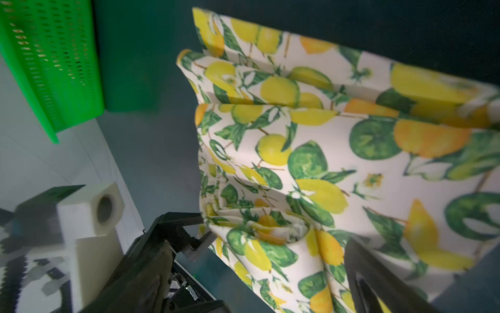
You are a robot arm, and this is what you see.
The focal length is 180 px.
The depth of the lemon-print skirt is 7.7 cm.
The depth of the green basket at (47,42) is 22.8 cm.
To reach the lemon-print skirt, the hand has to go right.
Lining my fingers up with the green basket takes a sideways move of 26.8 cm to the left.
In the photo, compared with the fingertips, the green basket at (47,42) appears higher.
